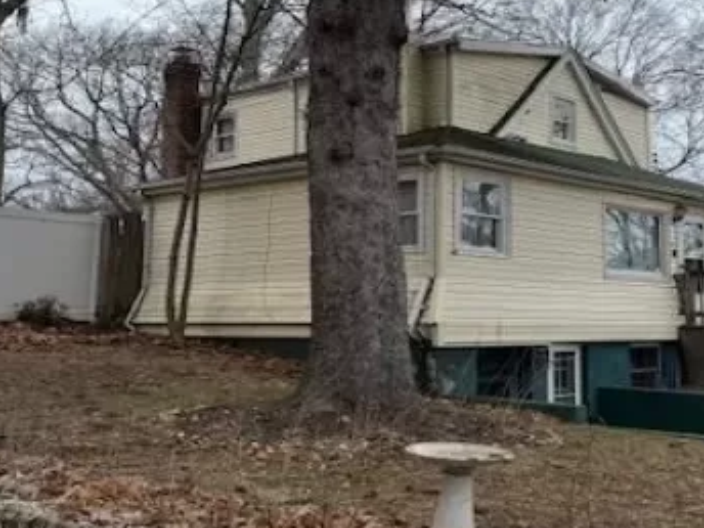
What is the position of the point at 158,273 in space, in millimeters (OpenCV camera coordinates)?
(-3271, 144, 18170)

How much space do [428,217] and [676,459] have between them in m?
7.11

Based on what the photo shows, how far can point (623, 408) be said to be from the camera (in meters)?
14.7

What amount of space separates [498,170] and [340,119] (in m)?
6.98

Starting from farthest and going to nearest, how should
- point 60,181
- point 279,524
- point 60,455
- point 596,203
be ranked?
point 60,181 > point 596,203 > point 60,455 > point 279,524

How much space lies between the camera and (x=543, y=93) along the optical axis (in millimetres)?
18647

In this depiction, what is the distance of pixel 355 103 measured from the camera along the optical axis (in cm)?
823

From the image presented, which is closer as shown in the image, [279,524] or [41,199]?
[279,524]

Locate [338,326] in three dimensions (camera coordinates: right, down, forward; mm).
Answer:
(-95, 479, 8144)

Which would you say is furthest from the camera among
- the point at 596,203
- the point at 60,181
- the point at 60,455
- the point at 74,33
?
the point at 60,181

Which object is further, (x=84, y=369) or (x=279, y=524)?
(x=84, y=369)

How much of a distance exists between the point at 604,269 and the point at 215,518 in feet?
41.7

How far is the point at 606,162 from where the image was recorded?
18.8 metres

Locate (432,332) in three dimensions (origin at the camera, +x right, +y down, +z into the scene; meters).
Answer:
(1.07, 0.89, 13.70)

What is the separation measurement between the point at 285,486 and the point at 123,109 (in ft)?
92.2

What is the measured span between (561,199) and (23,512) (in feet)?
39.3

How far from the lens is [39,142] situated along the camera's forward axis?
3483cm

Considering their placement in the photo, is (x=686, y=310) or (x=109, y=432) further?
(x=686, y=310)

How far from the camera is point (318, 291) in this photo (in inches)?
326

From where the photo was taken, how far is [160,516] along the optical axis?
16.8ft

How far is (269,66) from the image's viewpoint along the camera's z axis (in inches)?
1136

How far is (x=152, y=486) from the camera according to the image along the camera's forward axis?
19.3 feet

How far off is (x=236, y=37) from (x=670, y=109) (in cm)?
1331
